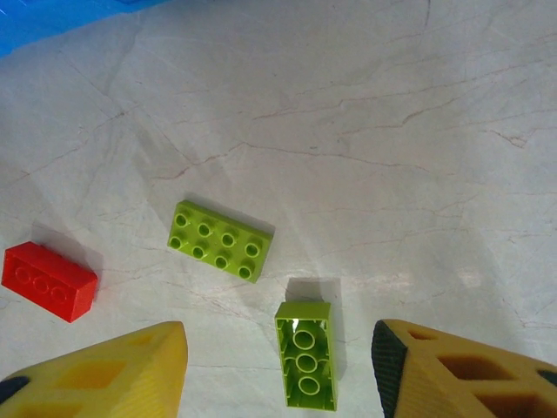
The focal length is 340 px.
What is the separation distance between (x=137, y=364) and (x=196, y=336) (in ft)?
0.634

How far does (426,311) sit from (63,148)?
0.855ft

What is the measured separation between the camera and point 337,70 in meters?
0.181

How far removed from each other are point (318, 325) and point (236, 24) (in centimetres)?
17.9

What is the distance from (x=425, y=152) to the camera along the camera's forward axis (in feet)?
0.590

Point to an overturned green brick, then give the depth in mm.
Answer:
(305, 367), 207 mm

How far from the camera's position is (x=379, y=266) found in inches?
7.92

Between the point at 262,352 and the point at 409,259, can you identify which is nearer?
the point at 409,259

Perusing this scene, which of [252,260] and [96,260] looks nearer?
[252,260]

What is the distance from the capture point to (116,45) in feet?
0.683

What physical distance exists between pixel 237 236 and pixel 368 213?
0.079 meters

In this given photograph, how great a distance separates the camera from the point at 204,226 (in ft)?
0.696

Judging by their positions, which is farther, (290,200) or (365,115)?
(290,200)

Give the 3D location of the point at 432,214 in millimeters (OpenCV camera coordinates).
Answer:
(87, 2, 187)

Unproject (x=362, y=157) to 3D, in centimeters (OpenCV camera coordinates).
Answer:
(4.9, -2.9, 18.8)

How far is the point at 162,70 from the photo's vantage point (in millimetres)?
205

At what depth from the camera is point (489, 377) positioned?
6.7 cm

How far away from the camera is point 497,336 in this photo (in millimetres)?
194

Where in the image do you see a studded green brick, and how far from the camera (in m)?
(219, 239), 0.212 m
